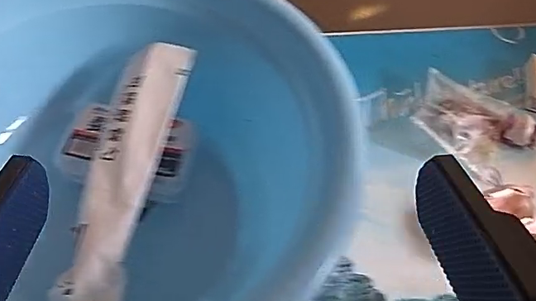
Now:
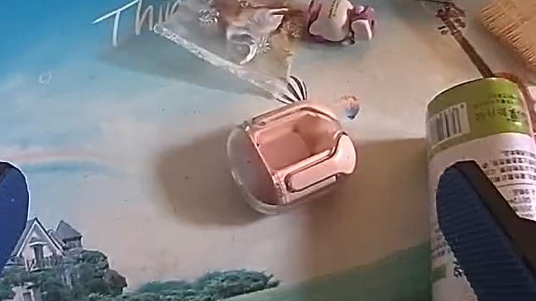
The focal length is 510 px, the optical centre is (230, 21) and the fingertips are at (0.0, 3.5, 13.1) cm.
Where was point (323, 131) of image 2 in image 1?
[522, 206]
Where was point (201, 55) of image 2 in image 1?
[438, 143]
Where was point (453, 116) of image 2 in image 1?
out of view
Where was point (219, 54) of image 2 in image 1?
[449, 144]
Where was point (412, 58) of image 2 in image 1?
out of view
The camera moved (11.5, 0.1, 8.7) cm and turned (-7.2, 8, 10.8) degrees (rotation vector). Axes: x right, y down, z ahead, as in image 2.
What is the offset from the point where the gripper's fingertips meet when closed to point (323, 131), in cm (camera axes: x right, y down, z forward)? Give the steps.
Same point in image 1: (522, 206)
Lens distortion: too large to triangulate
Estimated depth ≈ 19.6 cm
Right of the camera ≈ 3.6 cm
Down from the camera ≈ 4.4 cm
Offset = (right, down, depth) − fingertips = (3.6, 4.4, 19.6) − (0.0, 3.5, 13.1) = (3.6, 0.9, 6.5) cm
Would closing now pinch that exact spot? no
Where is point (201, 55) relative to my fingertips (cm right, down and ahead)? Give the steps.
Same point in image 1: (438, 143)
Lens distortion: too large to triangulate
Estimated depth ≈ 23.9 cm
Right of the camera = (x − centre x) × depth / focal length = (201 − 230) × 23.9 / 510 = -1.4 cm
Down from the camera = (y − centre y) × depth / focal length = (55 − 21) × 23.9 / 510 = 1.6 cm
Offset = (right, down, depth) − fingertips = (-1.4, 1.6, 23.9) − (0.0, 3.5, 13.1) = (-1.4, -1.9, 10.8) cm
Would closing now pinch that exact spot? no
